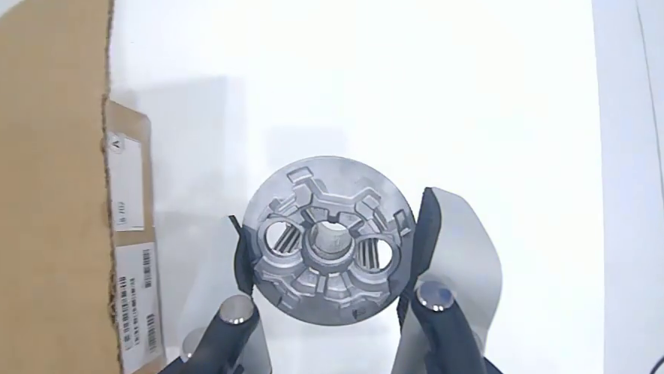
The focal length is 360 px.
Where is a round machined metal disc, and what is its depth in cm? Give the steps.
Position in the image: (297, 217)
Endpoints: (315, 157), (349, 322)
Apparent span = sqrt((349 - 315)^2 + (322 - 157)^2) = 168 px
True span ≈ 5.4 cm
Distance = focal length * true span / apparent span = 360 * 5.4 / 168 = 11.6 cm
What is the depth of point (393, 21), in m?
0.30
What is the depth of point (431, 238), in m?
0.10
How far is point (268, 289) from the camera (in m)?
0.12
